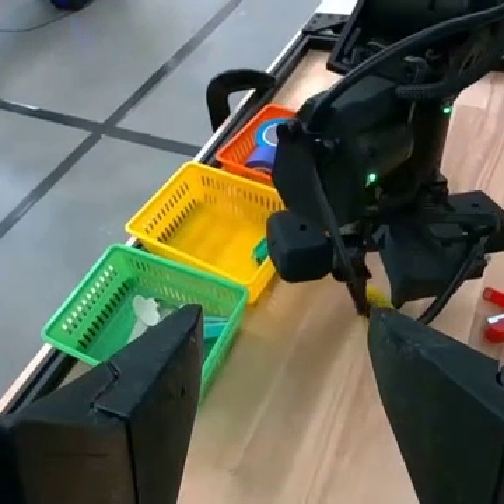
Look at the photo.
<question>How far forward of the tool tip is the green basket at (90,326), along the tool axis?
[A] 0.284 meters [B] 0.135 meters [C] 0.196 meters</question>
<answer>A</answer>
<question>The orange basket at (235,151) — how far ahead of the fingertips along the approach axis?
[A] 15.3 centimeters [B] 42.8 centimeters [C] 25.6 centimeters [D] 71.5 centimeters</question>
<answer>B</answer>
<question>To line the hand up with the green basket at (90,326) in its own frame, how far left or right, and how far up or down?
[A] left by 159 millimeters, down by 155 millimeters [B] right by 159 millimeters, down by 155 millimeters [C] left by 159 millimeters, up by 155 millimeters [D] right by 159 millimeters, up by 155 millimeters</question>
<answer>A</answer>
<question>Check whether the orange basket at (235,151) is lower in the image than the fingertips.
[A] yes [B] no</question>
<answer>B</answer>
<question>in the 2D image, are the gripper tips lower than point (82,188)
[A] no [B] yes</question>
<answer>B</answer>
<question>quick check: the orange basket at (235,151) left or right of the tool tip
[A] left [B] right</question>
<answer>A</answer>
